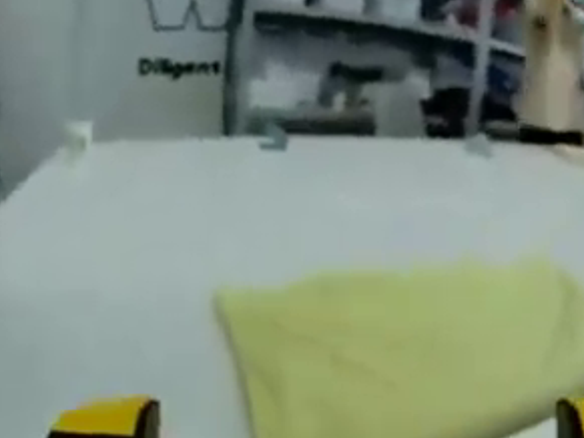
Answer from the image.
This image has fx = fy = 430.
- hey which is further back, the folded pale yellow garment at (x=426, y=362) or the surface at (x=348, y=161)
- the surface at (x=348, y=161)
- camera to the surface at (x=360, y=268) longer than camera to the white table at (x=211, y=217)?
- no
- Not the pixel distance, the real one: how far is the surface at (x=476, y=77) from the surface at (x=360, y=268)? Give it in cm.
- 251 centimetres
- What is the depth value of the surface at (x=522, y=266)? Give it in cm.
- 44 centimetres
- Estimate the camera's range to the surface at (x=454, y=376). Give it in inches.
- 11 inches
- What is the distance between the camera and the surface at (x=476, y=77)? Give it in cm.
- 247 centimetres
